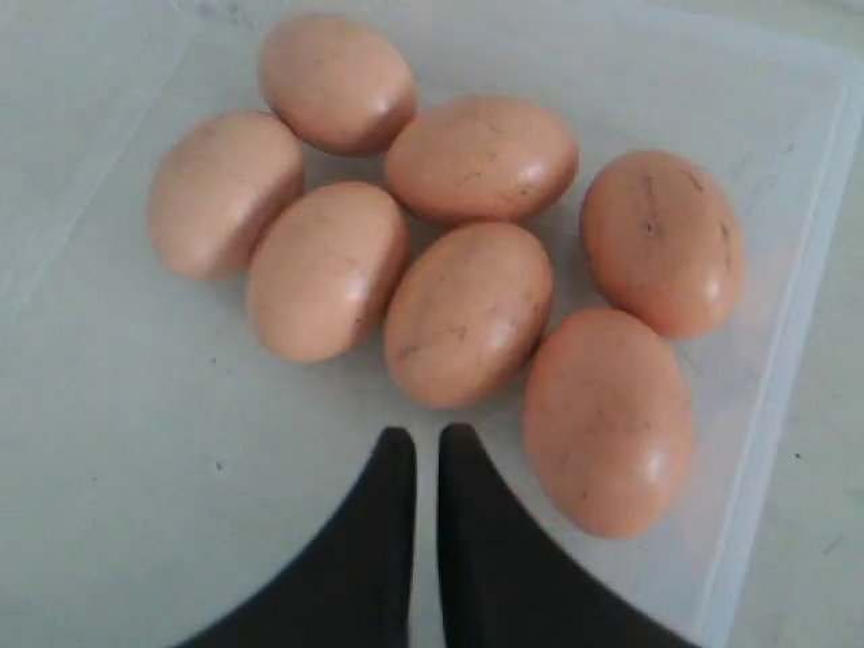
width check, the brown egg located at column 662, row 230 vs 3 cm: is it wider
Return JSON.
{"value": true}

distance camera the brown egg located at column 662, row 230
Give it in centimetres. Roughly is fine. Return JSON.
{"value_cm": 17}

